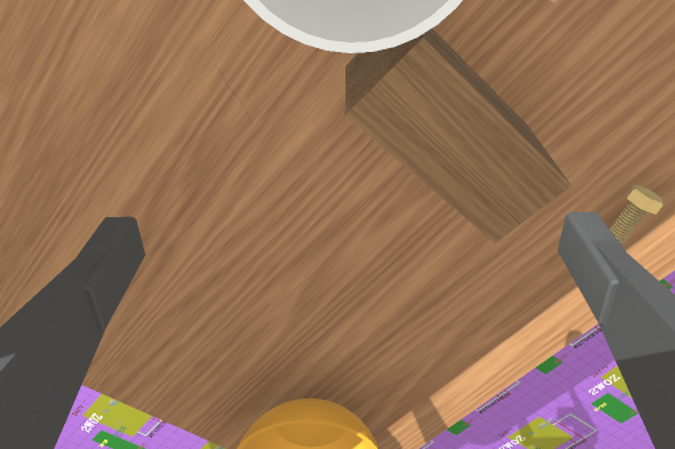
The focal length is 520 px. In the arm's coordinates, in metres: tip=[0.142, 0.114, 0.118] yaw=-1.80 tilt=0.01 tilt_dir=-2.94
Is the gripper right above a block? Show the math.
Block: at (452, 132)
Going straight down, the gripper lands at: (349, 60)
Error right in the picture ≈ 0.038 m
Error up in the picture ≈ -0.010 m
Picture right, in the arm's axes = (cos(yaw), sin(yaw)) = (cos(-1.80), sin(-1.80)) = (-0.227, -0.974)
Picture up, in the arm's axes = (-sin(yaw), cos(yaw)) = (0.974, -0.227)
Move = error right × picture right + error up × picture up = 0.038 × (-0.227, -0.974) + (-0.010) × (0.974, -0.227) = (-0.018, -0.035) m
Target = tip + move = (0.142, 0.114) + (-0.018, -0.035) = (0.124, 0.079) m
Length of the move = √((-0.018)² + (-0.035)²) = 0.039 m
Lined up (within 0.02 m)? 0.039 ≥ 0.02, so no
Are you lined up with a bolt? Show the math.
Bolt: at (635, 211)
Going straight down, the gripper lands at: (349, 60)
Error right in the picture ≈ 0.148 m
Error up in the picture ≈ -0.078 m
Picture right, in the arm's axes = (cos(yaw), sin(yaw)) = (cos(-1.80), sin(-1.80)) = (-0.227, -0.974)
Picture up, in the arm's axes = (-sin(yaw), cos(yaw)) = (0.974, -0.227)
Move = error right × picture right + error up × picture up = 0.148 × (-0.227, -0.974) + (-0.078) × (0.974, -0.227) = (-0.110, -0.126) m
Target = tip + move = (0.142, 0.114) + (-0.110, -0.126) = (0.032, -0.012) m
Length of the move = √((-0.110)² + (-0.126)²) = 0.167 m
Lined up (within 0.02 m)? 0.167 ≥ 0.02, so no
